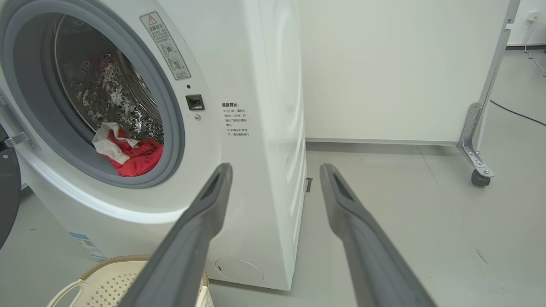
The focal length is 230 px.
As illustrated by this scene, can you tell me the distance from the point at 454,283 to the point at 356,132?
0.519 meters

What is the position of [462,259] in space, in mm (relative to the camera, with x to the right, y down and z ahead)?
(424, 238, 484)

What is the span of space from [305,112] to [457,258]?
59.1cm

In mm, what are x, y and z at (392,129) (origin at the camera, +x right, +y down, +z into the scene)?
(411, -83, 791)

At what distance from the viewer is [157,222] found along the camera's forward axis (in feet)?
1.293

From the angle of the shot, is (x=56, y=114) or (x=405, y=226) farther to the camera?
(x=405, y=226)

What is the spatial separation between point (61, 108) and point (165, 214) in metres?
0.281

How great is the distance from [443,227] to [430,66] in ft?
1.511

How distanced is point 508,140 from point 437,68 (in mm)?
500

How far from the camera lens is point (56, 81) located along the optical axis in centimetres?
38.4

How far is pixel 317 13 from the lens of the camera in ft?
2.180

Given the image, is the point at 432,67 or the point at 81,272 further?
the point at 432,67

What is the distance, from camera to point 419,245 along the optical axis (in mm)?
529

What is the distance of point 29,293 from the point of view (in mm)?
501

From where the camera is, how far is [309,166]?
86.1 cm

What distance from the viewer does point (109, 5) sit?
0.234 m

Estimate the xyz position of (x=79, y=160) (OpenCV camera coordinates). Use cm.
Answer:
(-34.9, 1.1, 38.1)

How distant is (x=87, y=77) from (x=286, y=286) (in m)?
0.656

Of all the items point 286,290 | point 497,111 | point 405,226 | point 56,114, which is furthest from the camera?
point 497,111

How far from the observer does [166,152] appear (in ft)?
1.052

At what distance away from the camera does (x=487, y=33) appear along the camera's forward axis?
60.8cm

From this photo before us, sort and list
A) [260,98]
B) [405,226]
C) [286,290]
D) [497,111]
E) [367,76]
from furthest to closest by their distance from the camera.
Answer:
[497,111], [367,76], [405,226], [286,290], [260,98]
